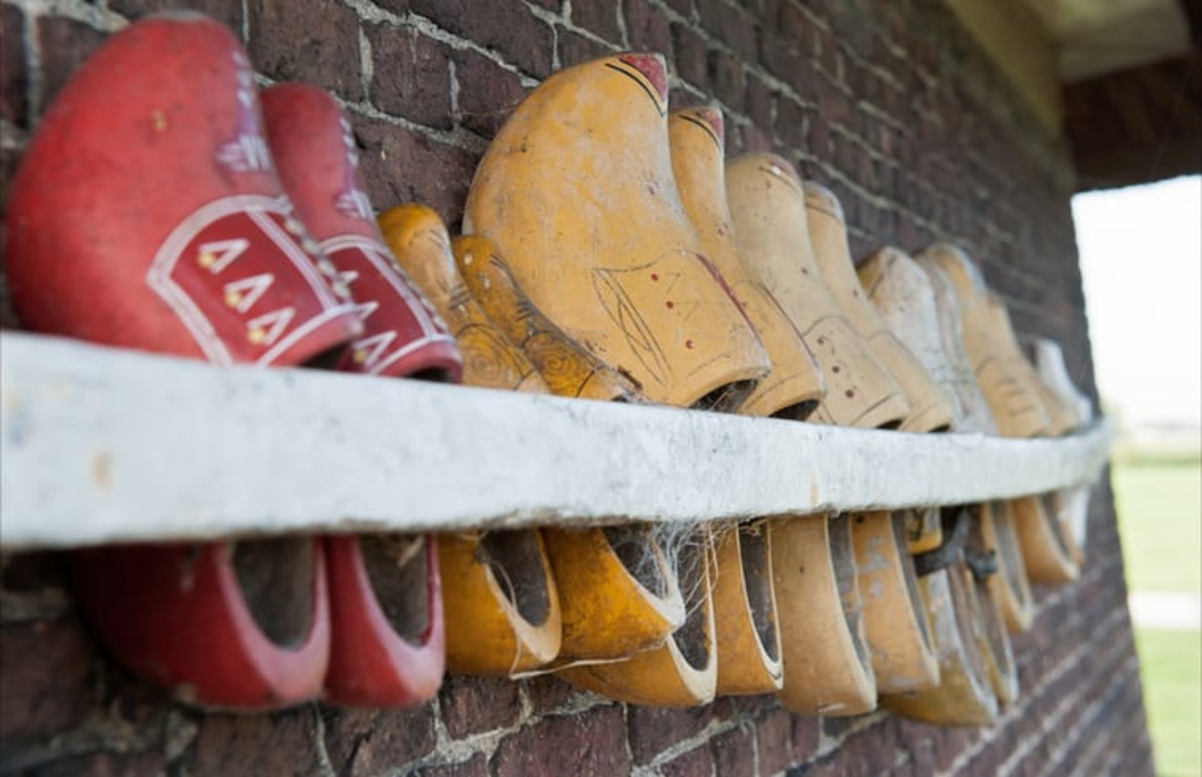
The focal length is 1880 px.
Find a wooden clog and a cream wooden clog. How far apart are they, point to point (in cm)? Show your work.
Wooden clog: at (181, 285), depth ≈ 72.8 cm
Cream wooden clog: at (613, 235), depth ≈ 97.5 cm
Gap across the image ≈ 17.3 cm
Depth gap = 97.5 - 72.8 = 24.7 cm
Total distance = √(gap across the image² + depth gap²) = √(17.3² + 24.7²) = 30.2 cm
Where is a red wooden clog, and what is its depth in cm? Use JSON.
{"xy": [386, 347], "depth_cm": 77.9}
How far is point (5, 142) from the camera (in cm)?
78.6
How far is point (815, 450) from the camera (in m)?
0.982
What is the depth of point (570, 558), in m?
0.903
